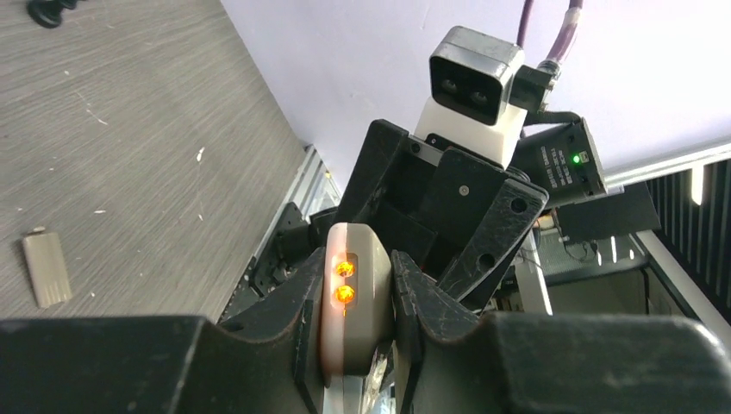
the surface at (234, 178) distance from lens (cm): 54
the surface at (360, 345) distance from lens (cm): 10
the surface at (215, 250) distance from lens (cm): 47
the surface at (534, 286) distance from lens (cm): 100
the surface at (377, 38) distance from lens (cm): 68
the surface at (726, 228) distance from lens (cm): 264
